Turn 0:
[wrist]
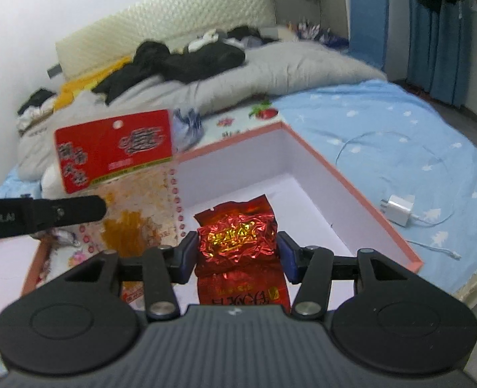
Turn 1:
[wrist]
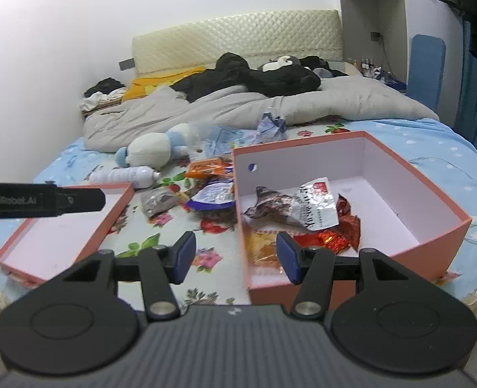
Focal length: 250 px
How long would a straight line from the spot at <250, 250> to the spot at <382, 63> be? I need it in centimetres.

approx. 223.7 centimetres

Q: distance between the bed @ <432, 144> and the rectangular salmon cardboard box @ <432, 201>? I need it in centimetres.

approx. 49.1 centimetres

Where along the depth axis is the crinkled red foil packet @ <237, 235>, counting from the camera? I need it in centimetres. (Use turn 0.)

approx. 13.5 centimetres

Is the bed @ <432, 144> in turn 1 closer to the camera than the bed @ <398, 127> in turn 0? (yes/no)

no

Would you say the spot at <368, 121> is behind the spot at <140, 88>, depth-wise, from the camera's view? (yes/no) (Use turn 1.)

no

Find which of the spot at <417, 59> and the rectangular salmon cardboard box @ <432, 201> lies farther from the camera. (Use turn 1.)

the spot at <417, 59>

